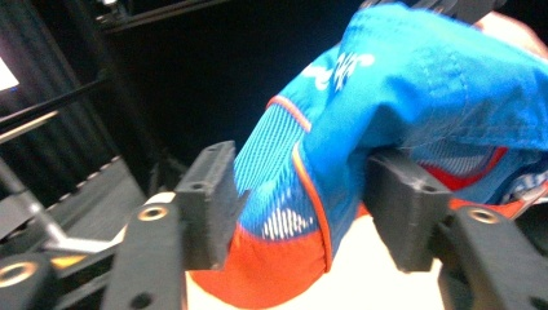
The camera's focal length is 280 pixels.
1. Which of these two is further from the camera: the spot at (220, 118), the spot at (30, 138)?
the spot at (30, 138)
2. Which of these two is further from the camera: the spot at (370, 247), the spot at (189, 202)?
the spot at (370, 247)
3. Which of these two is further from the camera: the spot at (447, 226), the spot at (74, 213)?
the spot at (74, 213)
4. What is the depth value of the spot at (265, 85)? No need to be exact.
1.2 metres
